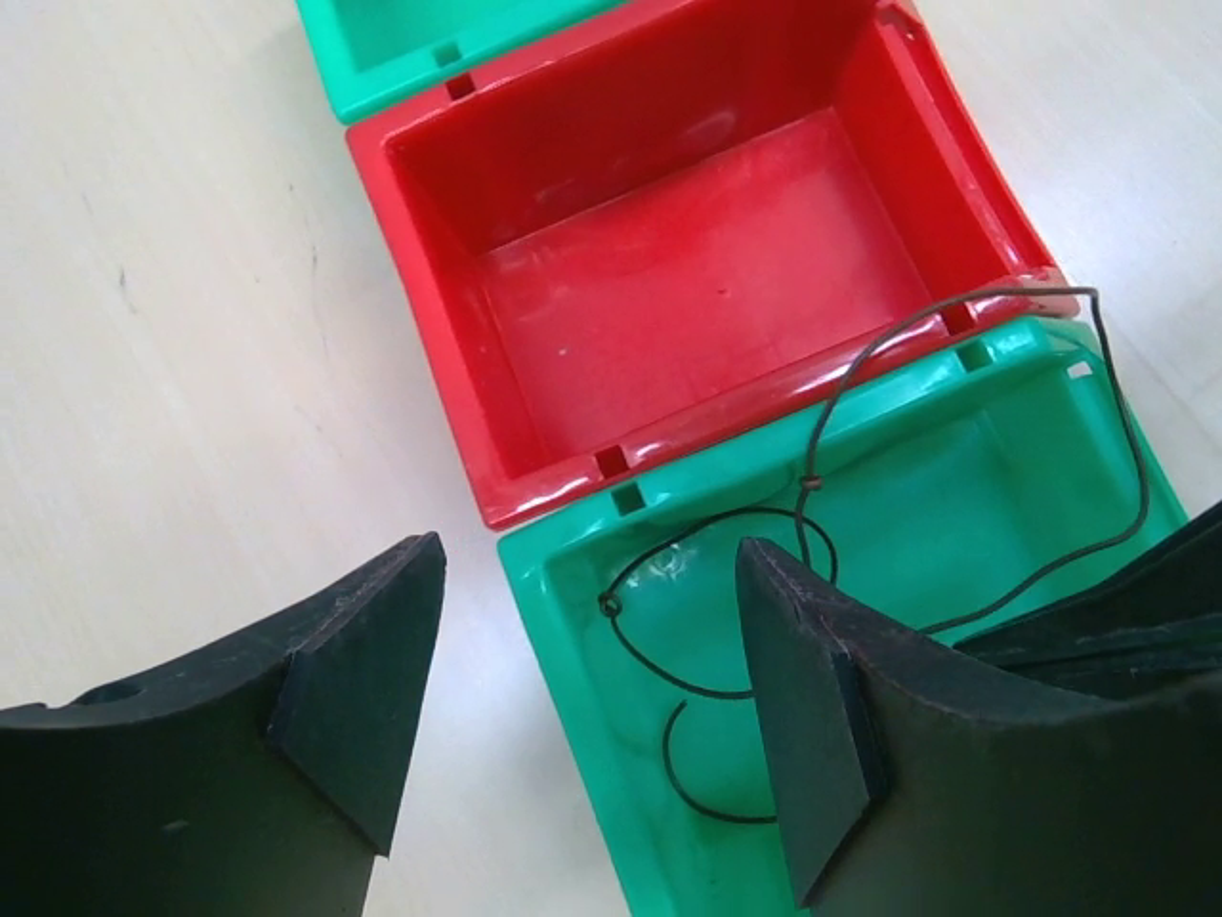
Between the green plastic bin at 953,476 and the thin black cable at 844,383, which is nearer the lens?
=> The thin black cable.
